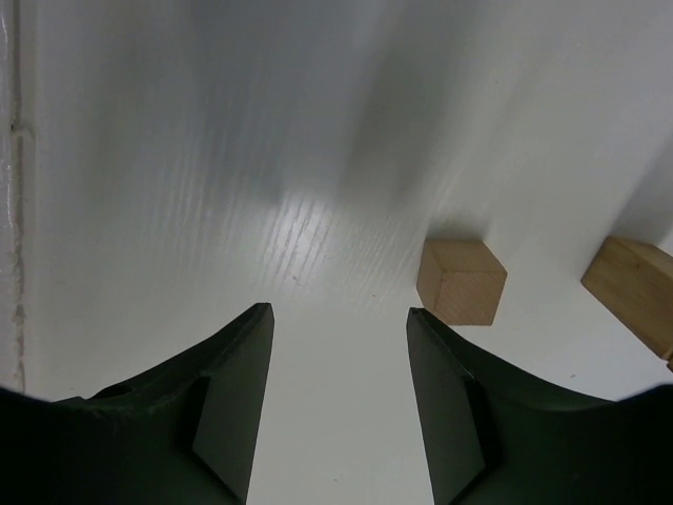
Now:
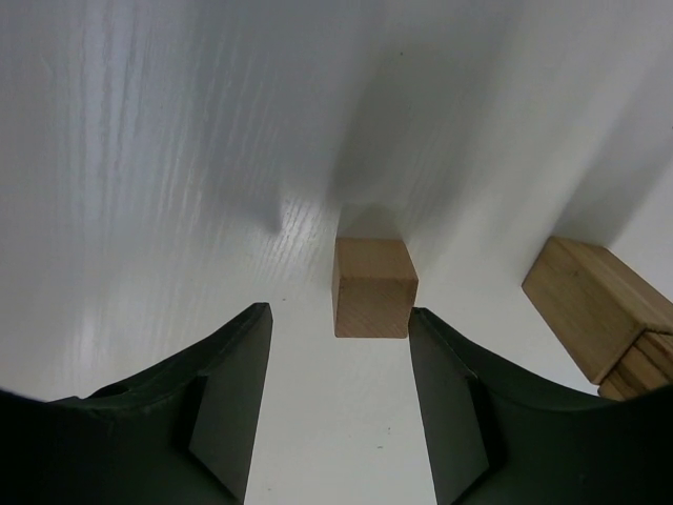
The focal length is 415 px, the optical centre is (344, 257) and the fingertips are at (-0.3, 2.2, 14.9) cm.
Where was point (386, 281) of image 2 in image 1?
[481, 273]
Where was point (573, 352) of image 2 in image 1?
[639, 333]
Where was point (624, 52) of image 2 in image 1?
out of view
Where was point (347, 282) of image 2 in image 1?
[448, 275]
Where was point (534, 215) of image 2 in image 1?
[596, 218]
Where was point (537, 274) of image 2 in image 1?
[597, 269]
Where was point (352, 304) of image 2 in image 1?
[450, 294]
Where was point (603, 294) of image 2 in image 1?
[667, 282]
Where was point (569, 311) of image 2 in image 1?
[634, 299]
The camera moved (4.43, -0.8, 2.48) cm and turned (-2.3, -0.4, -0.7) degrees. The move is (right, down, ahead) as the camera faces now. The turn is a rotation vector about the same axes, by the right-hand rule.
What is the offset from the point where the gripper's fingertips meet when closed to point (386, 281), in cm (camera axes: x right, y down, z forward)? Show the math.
In image 1: (481, 273)
Lens distortion: small
Without the rotation = (481, 273) rotated by (2.3, 0.4, 0.7) degrees = (484, 258)
Parallax in x = 484 - 386 = 98 px
Pixels from centre = 484 - 344 = 140 px
Depth = (focal length * move right - pixels from centre * move ahead) / parallax = (415 * 4.43 - 140 * 2.48) / 98 = (1838.45 - 347.2) / 98 = 1491.25 / 98 = 15.2 cm
Right of the camera = (x - centre x) * depth / focal length = (386 - 344) * 15.2 / 415 = 1.5 cm
Down from the camera = (y - centre y) * depth / focal length = (281 - 257) * 15.2 / 415 = 0.9 cm
From the fingertips = (right, down, depth) - fingertips = (1.5, 0.9, 15.2) - (-0.3, 2.2, 14.9) = (1.8, -1.3, 0.3) cm
Would closing now pinch that exact spot? maybe
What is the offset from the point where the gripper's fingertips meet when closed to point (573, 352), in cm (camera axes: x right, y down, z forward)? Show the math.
In image 1: (639, 333)
Lens distortion: small
Without the rotation = (639, 333) rotated by (2.3, 0.4, 0.7) degrees = (641, 320)
Parallax in x = 641 - 573 = 68 px
Pixels from centre = 641 - 344 = 297 px
Depth = (focal length * move right - pixels from centre * move ahead) / parallax = (415 * 4.43 - 297 * 2.48) / 68 = (1838.45 - 736.56) / 68 = 1101.89 / 68 = 16.2 cm
Right of the camera ≈ 9.1 cm
Down from the camera ≈ 3.8 cm
From the fingertips = (right, down, depth) - fingertips = (9.1, 3.8, 16.2) - (-0.3, 2.2, 14.9) = (9.4, 1.6, 1.3) cm
Would closing now pinch that exact spot? no
